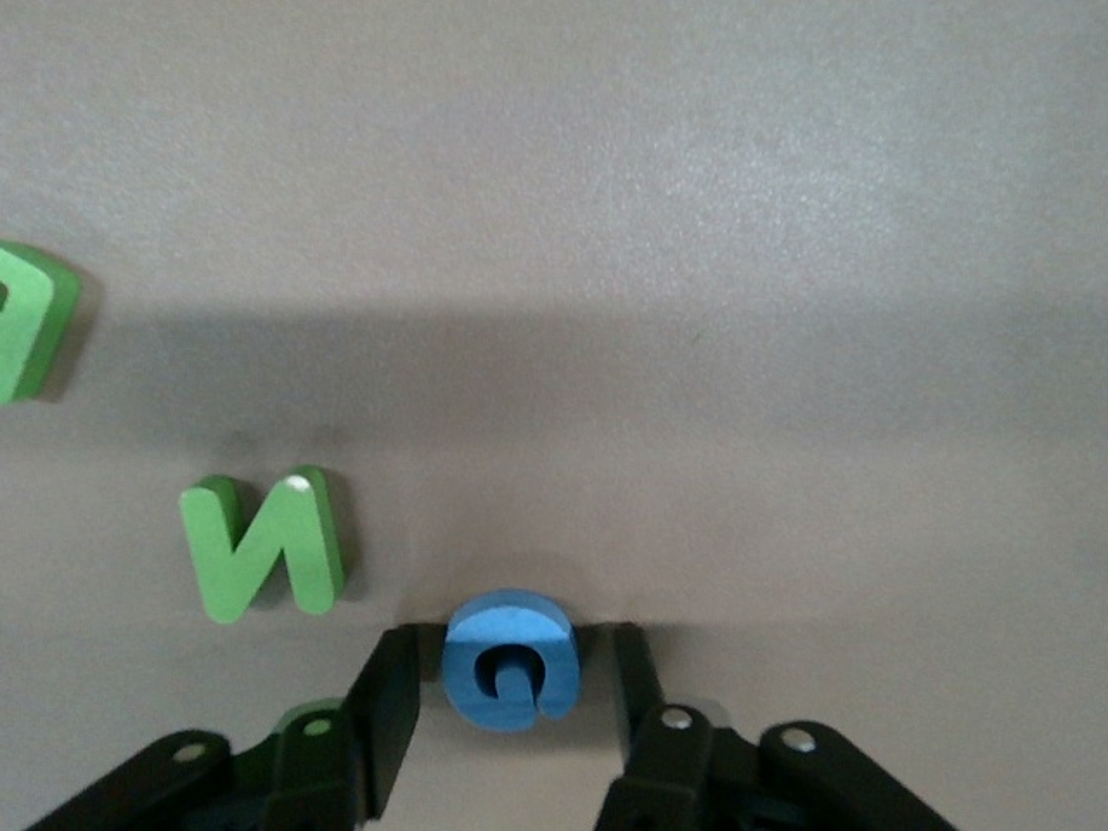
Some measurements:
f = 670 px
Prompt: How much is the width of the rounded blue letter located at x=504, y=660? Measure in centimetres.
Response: Around 3.0 centimetres, I'd say.

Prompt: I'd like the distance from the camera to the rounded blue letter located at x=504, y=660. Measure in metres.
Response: It's about 0.150 metres away.

